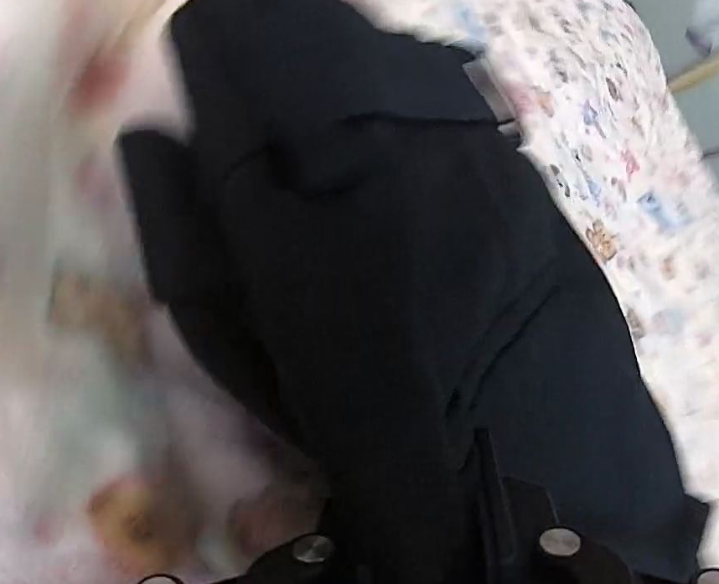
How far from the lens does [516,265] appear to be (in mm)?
171

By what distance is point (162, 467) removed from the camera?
0.114 meters

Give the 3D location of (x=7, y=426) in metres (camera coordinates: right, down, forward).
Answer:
(-0.070, 0.024, 0.081)

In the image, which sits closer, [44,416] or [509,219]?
[44,416]

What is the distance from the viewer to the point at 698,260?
55.8 cm

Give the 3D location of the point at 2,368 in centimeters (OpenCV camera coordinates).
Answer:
(-7.1, 1.3, 8.3)

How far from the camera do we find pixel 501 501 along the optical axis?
0.279 ft

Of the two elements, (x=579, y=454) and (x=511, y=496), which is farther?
(x=579, y=454)

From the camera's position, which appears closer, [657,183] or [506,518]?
[506,518]

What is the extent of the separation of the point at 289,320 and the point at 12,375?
61mm

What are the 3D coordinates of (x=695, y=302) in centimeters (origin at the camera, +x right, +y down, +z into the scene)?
(35.8, 0.7, 46.8)

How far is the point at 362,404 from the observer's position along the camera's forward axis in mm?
102

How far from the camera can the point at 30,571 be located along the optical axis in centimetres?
7.5

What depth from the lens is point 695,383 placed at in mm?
391

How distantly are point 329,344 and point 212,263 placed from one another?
33 mm

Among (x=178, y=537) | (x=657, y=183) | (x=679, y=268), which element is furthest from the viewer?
(x=657, y=183)

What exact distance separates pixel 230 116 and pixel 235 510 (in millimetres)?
98

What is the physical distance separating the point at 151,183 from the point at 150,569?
0.090m

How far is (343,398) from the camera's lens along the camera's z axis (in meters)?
0.104

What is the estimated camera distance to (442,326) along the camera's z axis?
5.58 inches

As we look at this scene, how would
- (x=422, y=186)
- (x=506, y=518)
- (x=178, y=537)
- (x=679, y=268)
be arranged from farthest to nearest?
(x=679, y=268)
(x=422, y=186)
(x=178, y=537)
(x=506, y=518)
